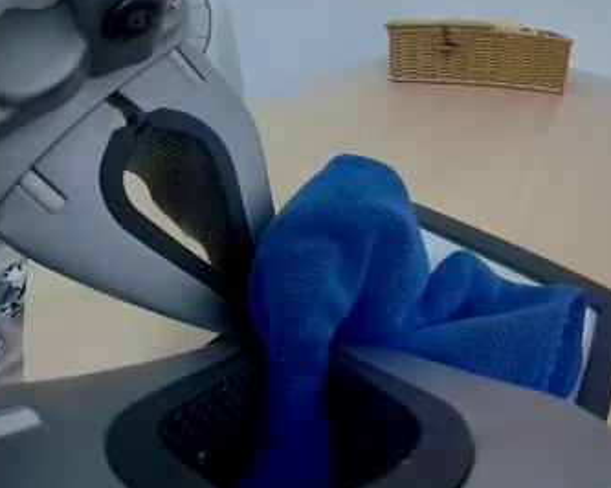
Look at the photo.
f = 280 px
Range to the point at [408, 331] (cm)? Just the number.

11.1

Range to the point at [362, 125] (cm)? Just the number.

30.1

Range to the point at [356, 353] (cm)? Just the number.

9.7

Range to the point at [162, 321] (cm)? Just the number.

15.3

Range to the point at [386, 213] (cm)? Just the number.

10.8

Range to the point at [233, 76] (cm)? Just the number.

148.6

